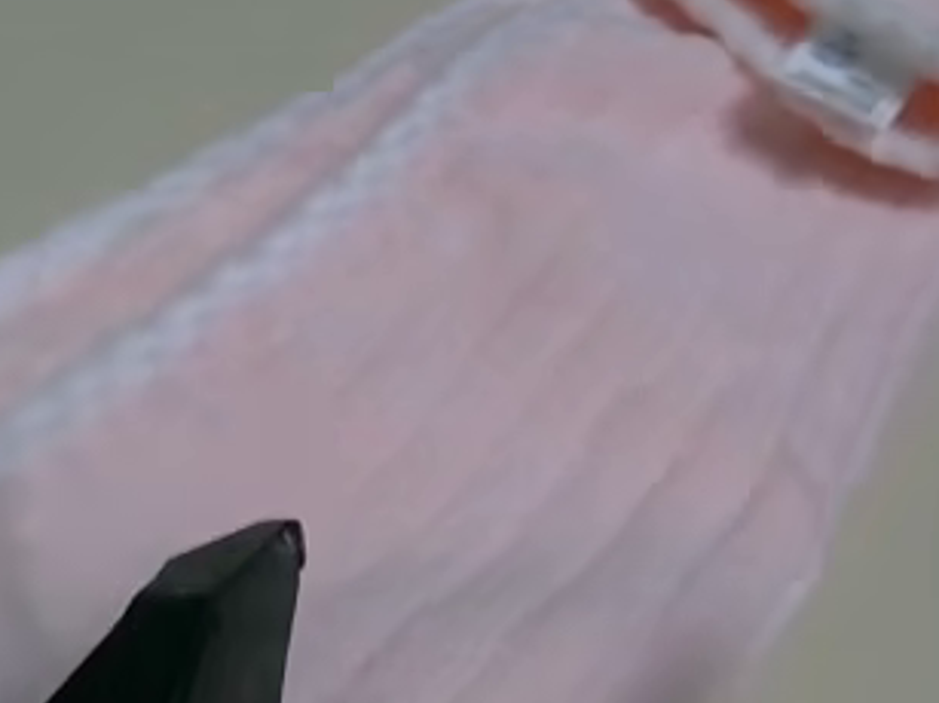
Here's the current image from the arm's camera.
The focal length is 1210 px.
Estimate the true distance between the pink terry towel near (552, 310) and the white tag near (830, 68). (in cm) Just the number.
8.6
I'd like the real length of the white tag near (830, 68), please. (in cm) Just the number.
2.6
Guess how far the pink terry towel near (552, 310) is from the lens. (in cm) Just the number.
21.4
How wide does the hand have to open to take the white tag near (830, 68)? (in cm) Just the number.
1.6
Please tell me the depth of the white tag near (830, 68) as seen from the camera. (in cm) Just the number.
24.8
